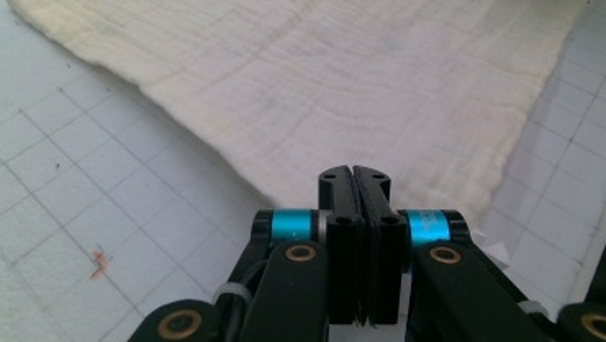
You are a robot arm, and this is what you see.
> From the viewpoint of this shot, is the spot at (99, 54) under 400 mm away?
Yes.
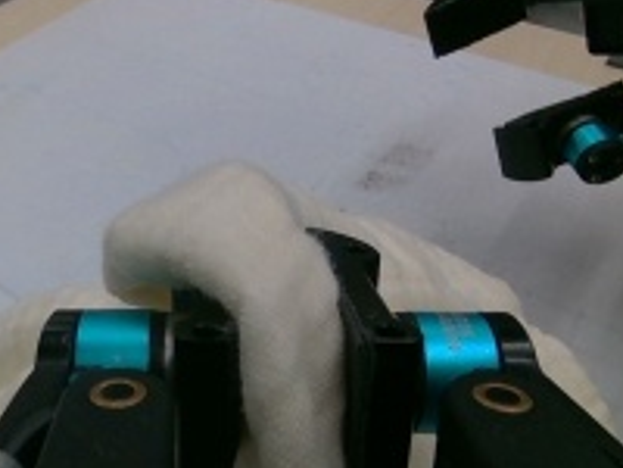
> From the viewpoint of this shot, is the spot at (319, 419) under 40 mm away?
No.
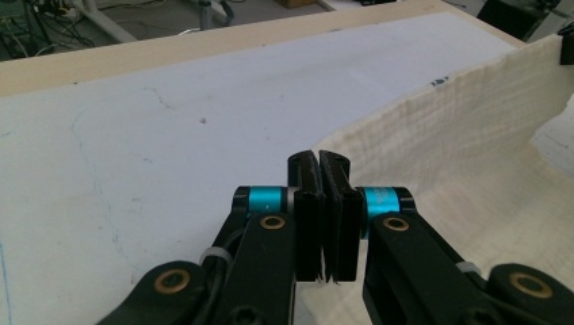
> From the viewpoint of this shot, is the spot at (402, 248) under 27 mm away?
No.
